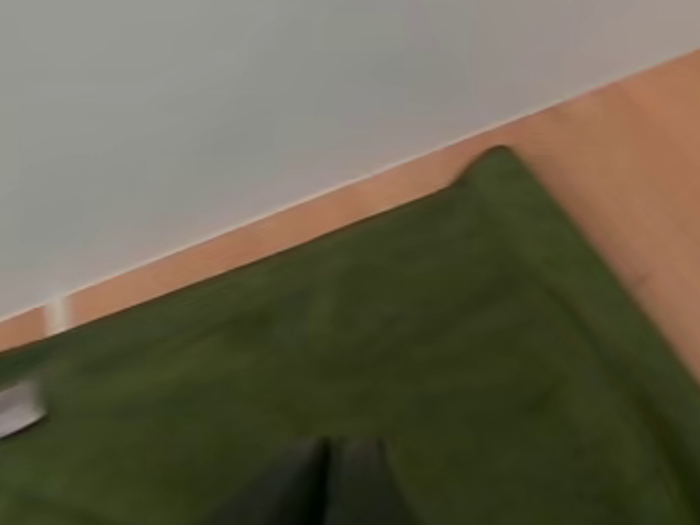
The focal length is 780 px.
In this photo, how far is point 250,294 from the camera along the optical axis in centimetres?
46.9

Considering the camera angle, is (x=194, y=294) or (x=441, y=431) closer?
(x=441, y=431)

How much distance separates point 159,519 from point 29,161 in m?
0.204

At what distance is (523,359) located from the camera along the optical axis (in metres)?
0.393

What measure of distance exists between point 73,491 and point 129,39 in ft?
0.767

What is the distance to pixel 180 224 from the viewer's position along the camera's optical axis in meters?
0.498

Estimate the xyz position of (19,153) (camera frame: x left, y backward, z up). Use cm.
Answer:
(17.5, -43.3, 5.8)

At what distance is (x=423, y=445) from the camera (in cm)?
37.9

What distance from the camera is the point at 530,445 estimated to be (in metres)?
0.364

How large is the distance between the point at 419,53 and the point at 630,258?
0.538 feet

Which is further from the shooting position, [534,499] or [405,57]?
[405,57]

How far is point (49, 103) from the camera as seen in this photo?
0.414m

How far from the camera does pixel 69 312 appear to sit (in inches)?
19.86

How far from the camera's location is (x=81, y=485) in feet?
1.376

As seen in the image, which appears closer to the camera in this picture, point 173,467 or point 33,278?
point 173,467

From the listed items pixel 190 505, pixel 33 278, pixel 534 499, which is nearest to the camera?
pixel 534 499

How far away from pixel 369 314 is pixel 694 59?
271 millimetres

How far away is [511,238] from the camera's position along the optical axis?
442mm

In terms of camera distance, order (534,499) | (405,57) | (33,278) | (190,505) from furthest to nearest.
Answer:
(33,278) > (405,57) > (190,505) > (534,499)

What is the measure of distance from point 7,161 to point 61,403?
13.7 centimetres

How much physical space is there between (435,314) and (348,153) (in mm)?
123

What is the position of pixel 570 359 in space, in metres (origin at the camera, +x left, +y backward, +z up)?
(-0.111, -0.386, -0.049)

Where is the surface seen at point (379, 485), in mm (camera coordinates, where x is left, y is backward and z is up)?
(-4, -102, -29)
